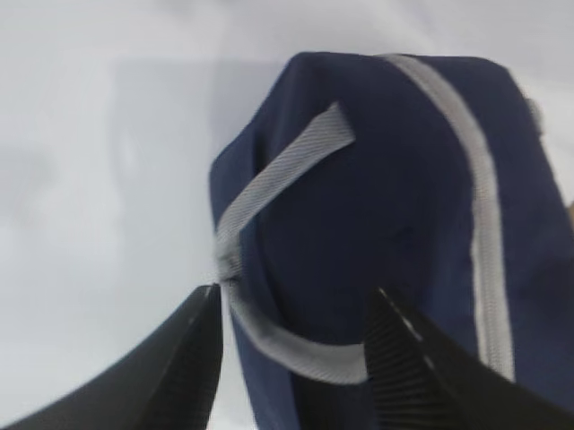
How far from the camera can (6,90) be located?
1.244 ft

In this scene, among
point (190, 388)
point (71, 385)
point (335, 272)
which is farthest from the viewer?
point (71, 385)

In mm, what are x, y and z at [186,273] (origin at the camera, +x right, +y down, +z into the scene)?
(-84, 61, 365)

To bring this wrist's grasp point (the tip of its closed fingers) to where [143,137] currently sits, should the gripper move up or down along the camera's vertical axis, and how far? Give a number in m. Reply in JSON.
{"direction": "up", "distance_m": 0.086}

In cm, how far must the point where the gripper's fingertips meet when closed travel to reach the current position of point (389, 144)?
9.5

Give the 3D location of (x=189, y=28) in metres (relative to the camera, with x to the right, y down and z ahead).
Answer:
(-0.087, -0.154, 0.395)

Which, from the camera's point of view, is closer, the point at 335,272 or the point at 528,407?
the point at 528,407

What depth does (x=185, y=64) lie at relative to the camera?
1.281ft

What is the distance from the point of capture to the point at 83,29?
1.283ft

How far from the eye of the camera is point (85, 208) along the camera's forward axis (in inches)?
14.52

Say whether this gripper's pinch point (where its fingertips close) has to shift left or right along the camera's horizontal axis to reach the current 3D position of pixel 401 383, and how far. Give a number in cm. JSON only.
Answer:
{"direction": "right", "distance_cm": 2.1}

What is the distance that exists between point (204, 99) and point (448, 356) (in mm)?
342

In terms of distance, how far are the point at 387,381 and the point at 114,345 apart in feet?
1.02

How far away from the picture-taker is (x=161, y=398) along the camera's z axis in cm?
6.9

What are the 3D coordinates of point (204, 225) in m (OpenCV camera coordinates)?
(-0.069, 0.021, 0.369)

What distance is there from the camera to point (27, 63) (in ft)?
1.26

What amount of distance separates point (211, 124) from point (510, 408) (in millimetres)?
347

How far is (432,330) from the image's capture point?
0.300 ft

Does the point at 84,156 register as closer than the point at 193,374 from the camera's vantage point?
No

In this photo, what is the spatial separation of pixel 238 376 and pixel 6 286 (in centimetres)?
19.9

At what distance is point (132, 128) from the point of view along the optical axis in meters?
0.38

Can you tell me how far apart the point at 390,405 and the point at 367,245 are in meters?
0.09

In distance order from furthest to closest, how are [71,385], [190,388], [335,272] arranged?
[71,385] → [335,272] → [190,388]

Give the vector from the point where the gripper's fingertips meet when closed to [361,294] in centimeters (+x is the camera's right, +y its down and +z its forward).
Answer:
(2.8, 0.7, 6.0)

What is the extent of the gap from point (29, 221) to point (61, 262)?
0.04 metres

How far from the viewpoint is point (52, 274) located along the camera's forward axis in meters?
0.36

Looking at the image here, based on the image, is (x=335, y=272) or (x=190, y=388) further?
(x=335, y=272)
